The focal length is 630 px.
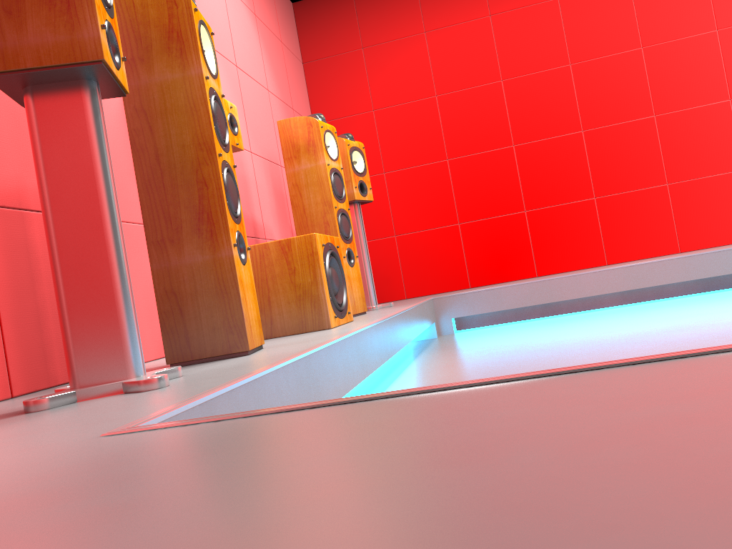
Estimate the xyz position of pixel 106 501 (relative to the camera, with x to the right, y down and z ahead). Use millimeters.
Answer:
(-184, 161, 449)

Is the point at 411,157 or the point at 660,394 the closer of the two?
the point at 660,394

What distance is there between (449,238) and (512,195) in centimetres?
57

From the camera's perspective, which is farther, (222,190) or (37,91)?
(222,190)

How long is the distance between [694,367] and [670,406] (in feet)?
0.45

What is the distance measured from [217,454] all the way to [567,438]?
11.5 inches

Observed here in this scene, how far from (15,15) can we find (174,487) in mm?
1125

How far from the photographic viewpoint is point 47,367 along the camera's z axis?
68.8 inches

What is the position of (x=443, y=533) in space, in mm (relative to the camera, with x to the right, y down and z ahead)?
(35, 118, 290)

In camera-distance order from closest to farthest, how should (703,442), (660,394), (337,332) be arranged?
(703,442) → (660,394) → (337,332)

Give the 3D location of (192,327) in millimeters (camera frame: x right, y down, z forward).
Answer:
(-465, 143, 1701)

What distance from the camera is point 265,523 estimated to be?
1.13 feet

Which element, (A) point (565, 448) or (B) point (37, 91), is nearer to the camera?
(A) point (565, 448)

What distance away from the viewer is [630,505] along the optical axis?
11.3 inches

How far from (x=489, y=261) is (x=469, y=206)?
1.46 ft

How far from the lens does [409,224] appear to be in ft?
16.1

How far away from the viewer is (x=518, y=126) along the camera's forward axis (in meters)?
4.74

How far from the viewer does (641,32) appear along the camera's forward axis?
14.9 ft

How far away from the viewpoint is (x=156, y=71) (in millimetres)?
1718

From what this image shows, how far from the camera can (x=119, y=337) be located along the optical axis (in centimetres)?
127

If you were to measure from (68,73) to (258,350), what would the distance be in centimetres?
88

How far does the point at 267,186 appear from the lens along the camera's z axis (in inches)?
148

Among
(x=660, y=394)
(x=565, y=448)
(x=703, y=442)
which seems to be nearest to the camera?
(x=703, y=442)
